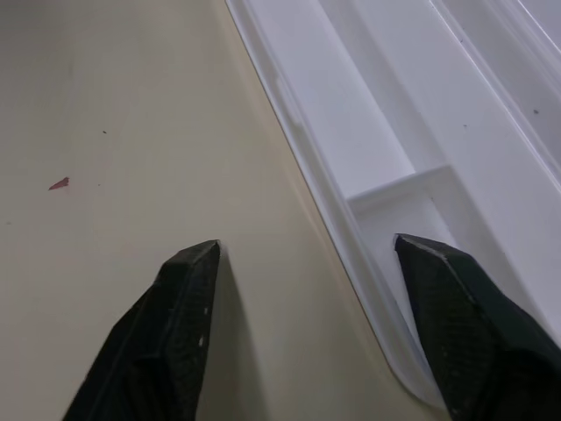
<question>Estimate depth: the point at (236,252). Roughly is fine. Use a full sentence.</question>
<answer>By my estimate, the point at (236,252) is 4 in from the camera.</answer>
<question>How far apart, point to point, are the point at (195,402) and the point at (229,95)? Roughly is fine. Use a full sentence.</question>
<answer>The direct distance between the point at (195,402) and the point at (229,95) works out to 4 in.</answer>
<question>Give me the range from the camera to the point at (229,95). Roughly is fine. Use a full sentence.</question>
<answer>In camera coordinates, the point at (229,95) has a depth of 5 in.</answer>
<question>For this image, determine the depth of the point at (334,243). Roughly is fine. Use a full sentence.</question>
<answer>From where the picture was taken, the point at (334,243) is about 4 in away.</answer>
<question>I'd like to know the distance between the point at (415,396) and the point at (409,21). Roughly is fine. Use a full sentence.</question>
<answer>Measured point to point, the point at (415,396) and the point at (409,21) are 5 in apart.</answer>
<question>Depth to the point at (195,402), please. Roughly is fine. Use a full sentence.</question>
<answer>The point at (195,402) lies at roughly 3 in from the camera.</answer>
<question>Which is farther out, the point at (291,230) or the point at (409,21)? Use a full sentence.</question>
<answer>Of the point at (291,230) and the point at (409,21), the one farther from the camera is the point at (409,21).</answer>
